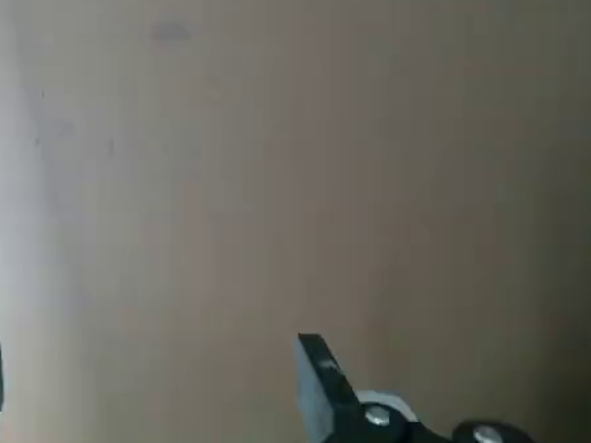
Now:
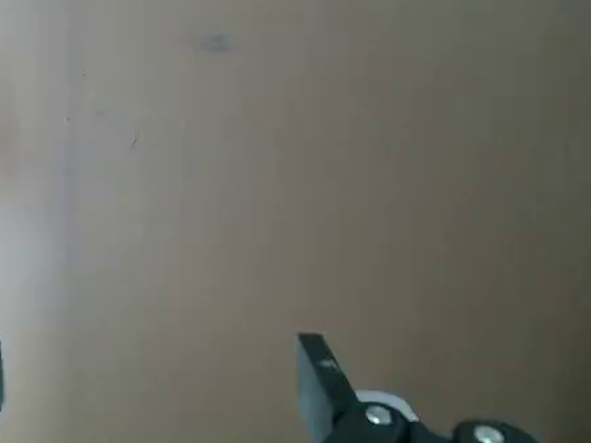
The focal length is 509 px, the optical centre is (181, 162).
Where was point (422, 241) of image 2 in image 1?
[419, 179]
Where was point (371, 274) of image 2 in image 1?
[374, 222]
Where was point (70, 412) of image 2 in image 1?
[109, 417]
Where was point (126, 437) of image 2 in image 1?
[169, 427]
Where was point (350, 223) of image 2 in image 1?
[344, 177]
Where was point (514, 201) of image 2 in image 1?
[502, 119]
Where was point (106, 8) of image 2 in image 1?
[47, 14]
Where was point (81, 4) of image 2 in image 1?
[20, 15]
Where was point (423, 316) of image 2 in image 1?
[433, 251]
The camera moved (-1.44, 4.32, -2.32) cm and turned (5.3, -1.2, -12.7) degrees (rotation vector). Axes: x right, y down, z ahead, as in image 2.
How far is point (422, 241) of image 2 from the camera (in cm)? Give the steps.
Match in image 1: (419, 179)
Lens distortion: small
Corrected for the turn = (419, 179) rotated by (-5.3, 1.2, 12.7) degrees = (420, 281)
Disparity in y = 281 − 241 = 40 px
Pixels from centre = 281 − 162 = 119 px
Depth = (focal length × move down − pixels from centre × move ahead) ÷ disparity = (509 × 4.32 − 119 × (-2.32)) ÷ 40 = (2198.88 − (-276.08)) ÷ 40 = 2474.96 ÷ 40 = 61.9 cm
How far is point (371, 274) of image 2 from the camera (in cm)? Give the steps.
Match in image 1: (374, 222)
Lens distortion: small
Corrected for the turn = (374, 222) rotated by (-5.3, 1.2, 12.7) degrees = (366, 314)
Disparity in y = 314 − 274 = 40 px
Pixels from centre = 314 − 162 = 152 px
Depth = (focal length × move down − pixels from centre × move ahead) ÷ disparity = (509 × 4.32 − 152 × (-2.32)) ÷ 40 = (2198.88 − (-352.64)) ÷ 40 = 2551.52 ÷ 40 = 63.8 cm
